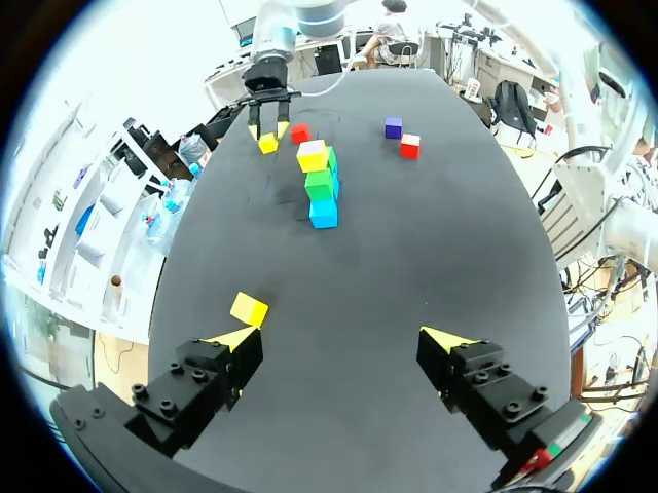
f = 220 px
Point (229, 303) — depth, in mm? Answer in JSON. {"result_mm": 269}
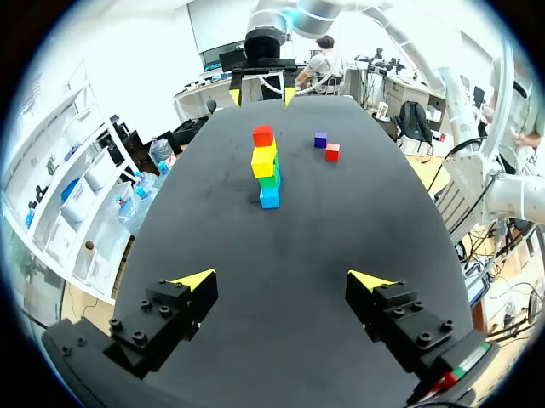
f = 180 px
Point (405, 155) — depth, in mm? Answer in JSON. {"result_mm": 1573}
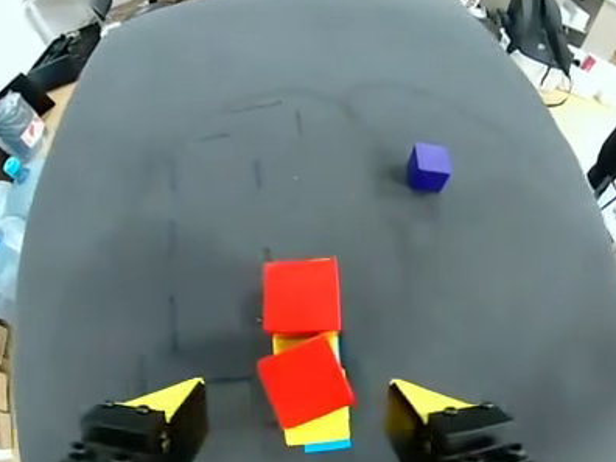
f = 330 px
Point (123, 142) — depth, in mm? Answer in JSON. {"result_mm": 332}
